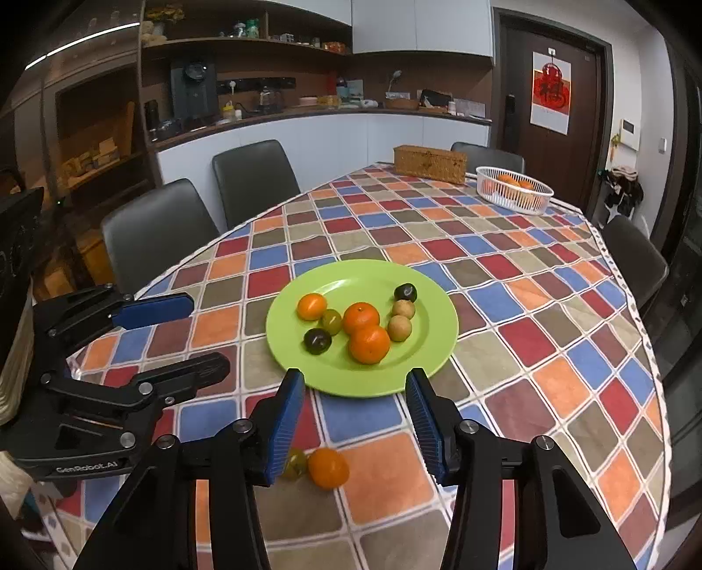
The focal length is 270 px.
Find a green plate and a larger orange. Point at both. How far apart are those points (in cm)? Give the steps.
Green plate: pixel (349, 282), depth ≈ 36.9 cm
Larger orange: pixel (359, 315), depth ≈ 28.3 cm
Offset in the image plane ≈ 4.3 cm
Depth offset = 36.9 − 28.3 = 8.6 cm
Straight-line distance = √(offset in the image plane² + depth offset²) = √(4.3² + 8.6²) = 9.6 cm
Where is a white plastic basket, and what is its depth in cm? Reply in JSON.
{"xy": [525, 201], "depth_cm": 61.6}
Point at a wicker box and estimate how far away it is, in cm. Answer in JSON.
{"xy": [413, 161], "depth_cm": 82.1}
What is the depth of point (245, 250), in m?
0.475
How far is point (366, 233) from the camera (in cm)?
50.3
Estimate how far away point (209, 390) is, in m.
0.248
